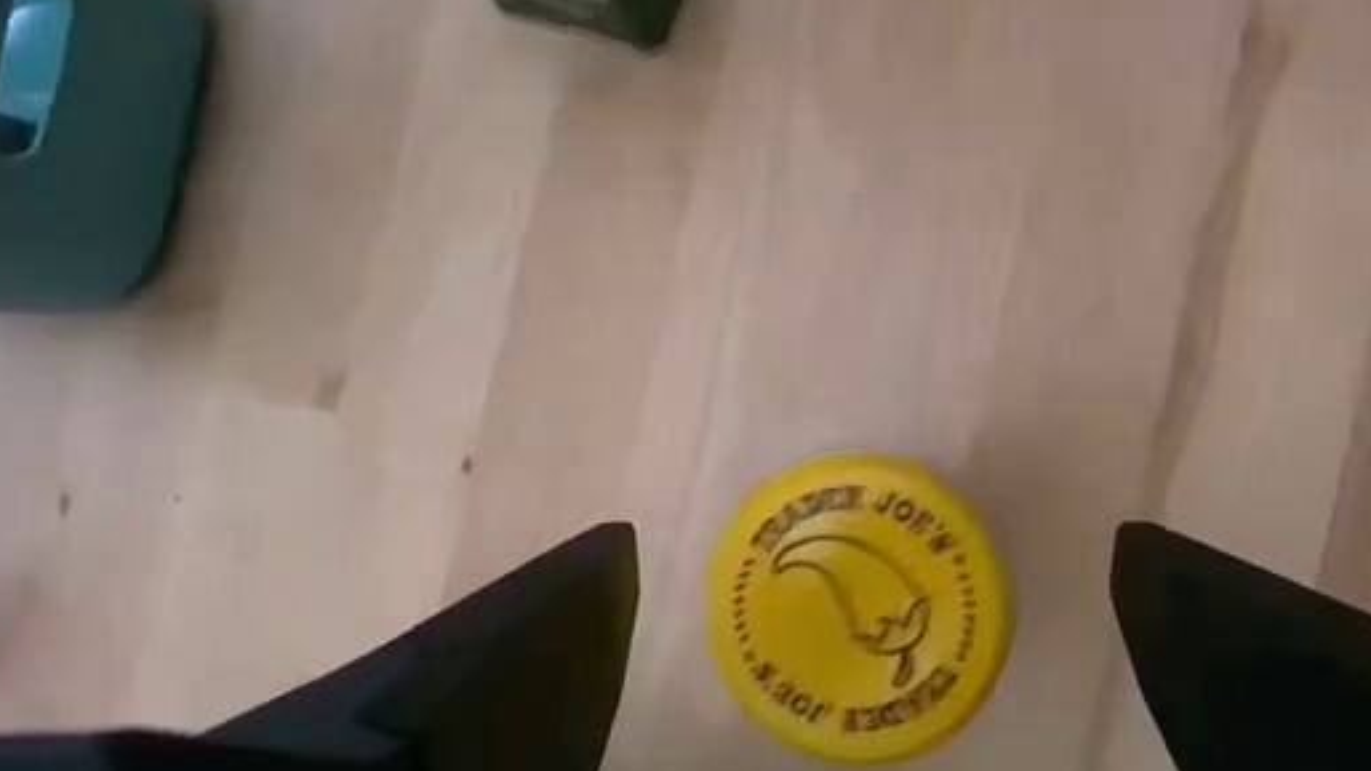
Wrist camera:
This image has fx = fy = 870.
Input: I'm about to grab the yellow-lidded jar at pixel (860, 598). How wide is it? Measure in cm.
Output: 4.6
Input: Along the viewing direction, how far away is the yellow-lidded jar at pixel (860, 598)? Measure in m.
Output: 0.132
